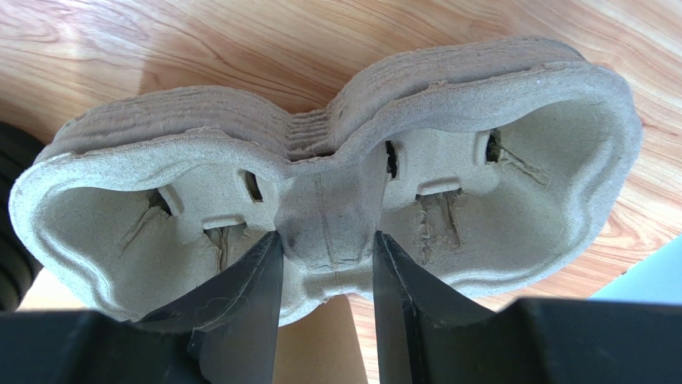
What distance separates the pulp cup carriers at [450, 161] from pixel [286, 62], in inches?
3.3
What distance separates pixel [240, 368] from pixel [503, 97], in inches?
4.1
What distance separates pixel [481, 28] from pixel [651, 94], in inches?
3.9
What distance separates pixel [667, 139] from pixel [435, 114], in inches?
6.9
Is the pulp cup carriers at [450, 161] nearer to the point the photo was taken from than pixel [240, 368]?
No
